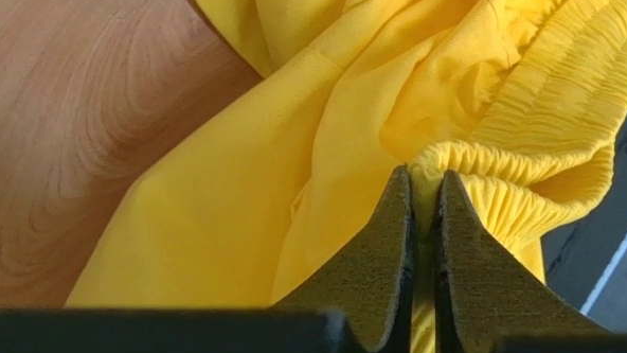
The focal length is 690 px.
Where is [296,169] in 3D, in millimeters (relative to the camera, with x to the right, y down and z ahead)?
(-5, -3, 236)

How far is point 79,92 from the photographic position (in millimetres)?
255

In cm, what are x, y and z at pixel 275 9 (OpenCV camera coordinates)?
(-1.3, -6.1, 25.3)

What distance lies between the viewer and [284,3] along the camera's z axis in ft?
0.819

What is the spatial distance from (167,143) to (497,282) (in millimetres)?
207

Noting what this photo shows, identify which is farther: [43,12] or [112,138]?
[112,138]

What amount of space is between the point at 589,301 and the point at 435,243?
41.1 cm

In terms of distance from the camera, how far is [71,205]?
0.872 ft

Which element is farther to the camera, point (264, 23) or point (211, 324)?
point (264, 23)

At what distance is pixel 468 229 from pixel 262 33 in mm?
180

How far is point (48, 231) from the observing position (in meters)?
0.265

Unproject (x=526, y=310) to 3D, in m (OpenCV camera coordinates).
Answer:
(0.025, 0.016, 0.080)

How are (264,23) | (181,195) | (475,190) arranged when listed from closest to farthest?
1. (475,190)
2. (181,195)
3. (264,23)

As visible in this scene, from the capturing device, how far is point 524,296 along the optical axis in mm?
84

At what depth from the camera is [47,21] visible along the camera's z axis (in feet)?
0.794

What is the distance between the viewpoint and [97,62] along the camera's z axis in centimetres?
25.4

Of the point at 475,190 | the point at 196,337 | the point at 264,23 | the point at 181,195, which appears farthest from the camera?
the point at 264,23

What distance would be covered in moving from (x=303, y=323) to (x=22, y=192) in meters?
0.240

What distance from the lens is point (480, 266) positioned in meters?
0.094

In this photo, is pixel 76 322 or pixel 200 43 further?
pixel 200 43

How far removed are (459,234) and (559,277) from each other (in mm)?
361

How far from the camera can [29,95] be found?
0.247m
